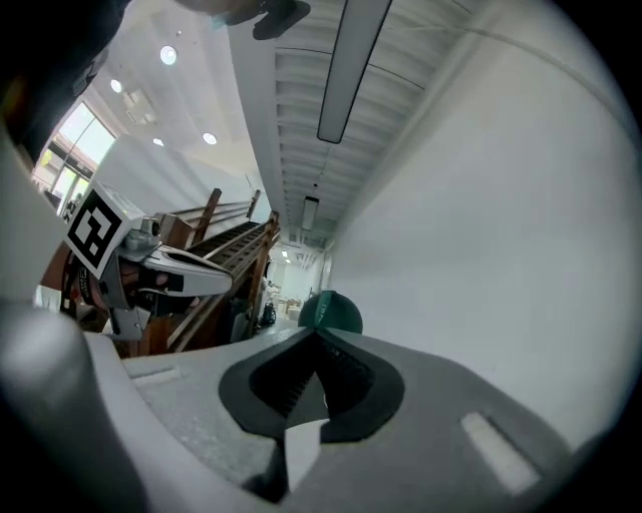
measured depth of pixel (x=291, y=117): 1.151 m.
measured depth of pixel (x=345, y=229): 2.394 m.
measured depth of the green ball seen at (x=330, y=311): 0.110 m.
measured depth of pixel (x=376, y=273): 1.081 m.
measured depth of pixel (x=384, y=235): 1.073 m.
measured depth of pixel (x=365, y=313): 1.093 m.
